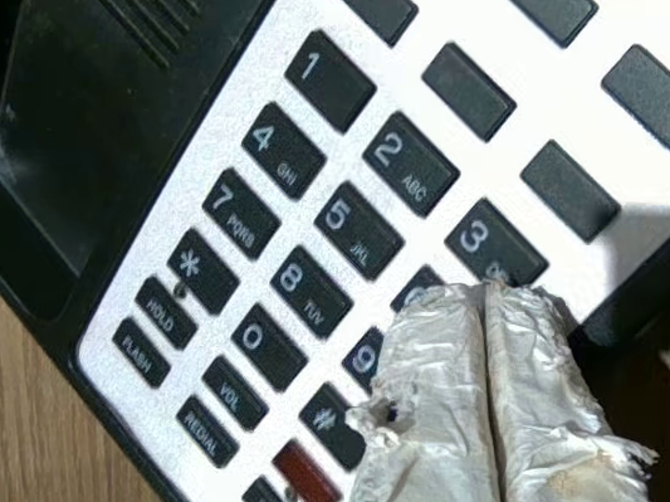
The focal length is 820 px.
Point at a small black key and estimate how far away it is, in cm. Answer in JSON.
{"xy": [570, 190], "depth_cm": 13.1}
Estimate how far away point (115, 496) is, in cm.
22.6
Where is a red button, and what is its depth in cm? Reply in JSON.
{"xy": [312, 486], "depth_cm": 17.1}
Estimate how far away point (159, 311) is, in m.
0.179
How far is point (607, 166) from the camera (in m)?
0.128
